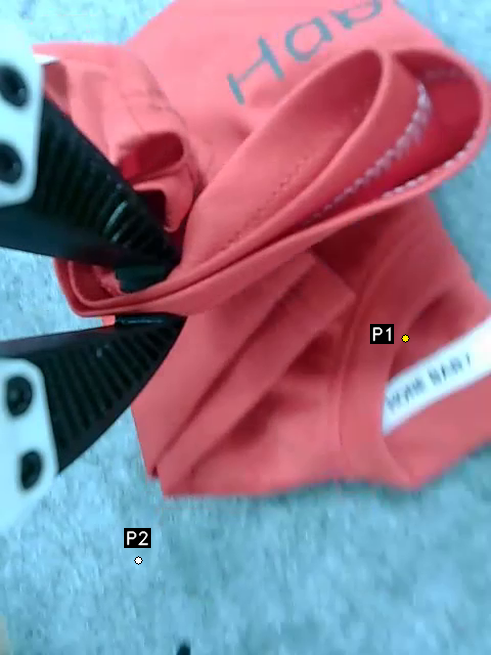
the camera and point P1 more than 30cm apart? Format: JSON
{"value": false}
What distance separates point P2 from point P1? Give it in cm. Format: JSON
{"value_cm": 13.9}
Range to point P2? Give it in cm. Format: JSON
{"value_cm": 19.1}
